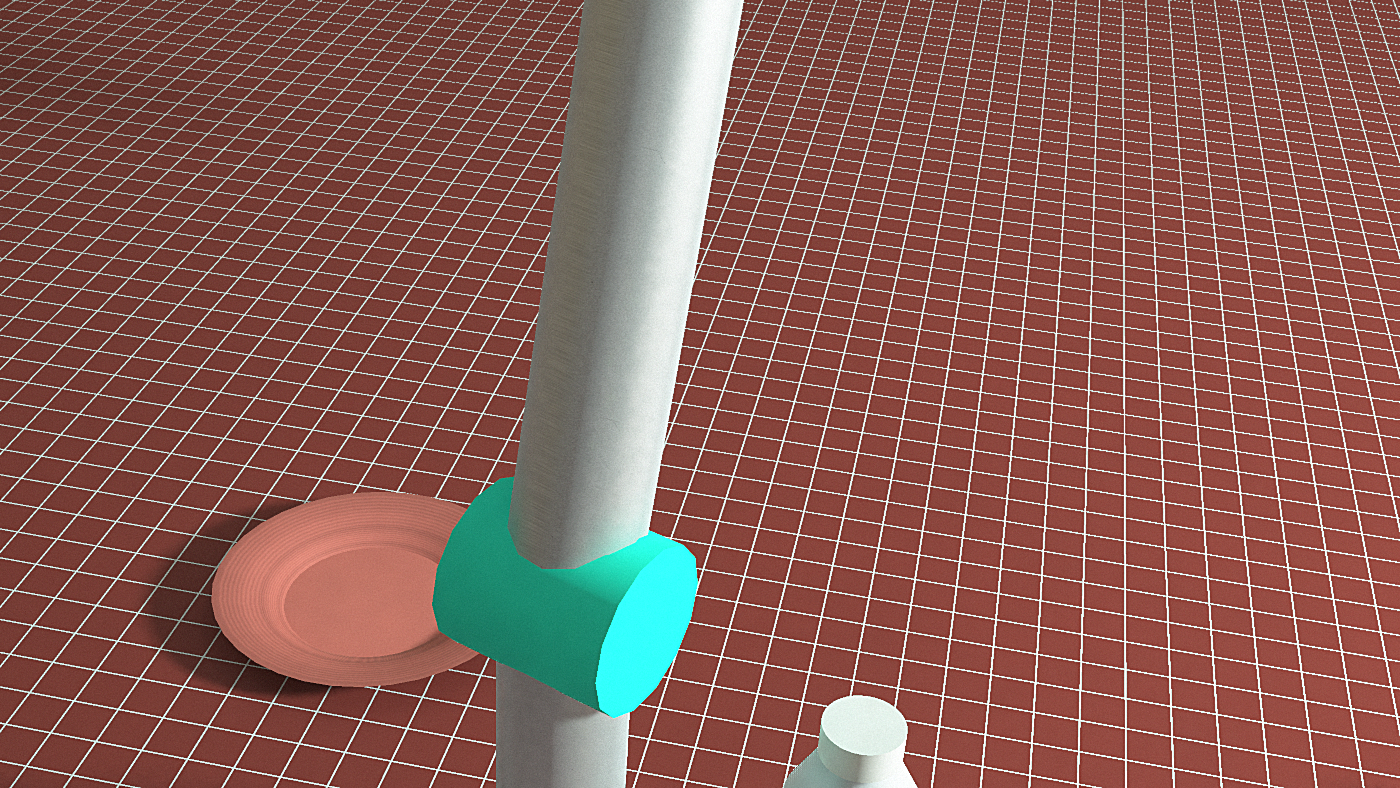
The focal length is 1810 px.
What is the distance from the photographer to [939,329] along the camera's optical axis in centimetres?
110.8

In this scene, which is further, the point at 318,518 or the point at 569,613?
the point at 318,518

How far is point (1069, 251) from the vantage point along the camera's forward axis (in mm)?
1206

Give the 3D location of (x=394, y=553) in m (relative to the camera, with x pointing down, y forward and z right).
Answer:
(0.078, 0.883, -0.149)

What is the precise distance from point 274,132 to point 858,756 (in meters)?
0.817

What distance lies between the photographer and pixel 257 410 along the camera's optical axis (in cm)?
98.7

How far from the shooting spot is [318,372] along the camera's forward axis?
40.29 inches

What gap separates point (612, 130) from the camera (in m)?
0.516

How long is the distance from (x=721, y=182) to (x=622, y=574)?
0.729 m

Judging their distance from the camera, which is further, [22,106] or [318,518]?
[22,106]

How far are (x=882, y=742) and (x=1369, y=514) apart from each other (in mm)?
459

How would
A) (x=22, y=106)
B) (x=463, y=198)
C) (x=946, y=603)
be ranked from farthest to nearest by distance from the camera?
(x=22, y=106) > (x=463, y=198) > (x=946, y=603)

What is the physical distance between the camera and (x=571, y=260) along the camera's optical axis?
535 millimetres

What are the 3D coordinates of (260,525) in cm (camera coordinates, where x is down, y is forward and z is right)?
(6.4, 87.8, -21.3)

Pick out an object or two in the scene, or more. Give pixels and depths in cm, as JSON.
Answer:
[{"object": "plate", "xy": [342, 590], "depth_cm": 85.7}]

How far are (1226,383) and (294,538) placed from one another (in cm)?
55.1

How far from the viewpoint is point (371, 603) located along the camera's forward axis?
85.0 centimetres

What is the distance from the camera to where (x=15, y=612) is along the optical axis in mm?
835
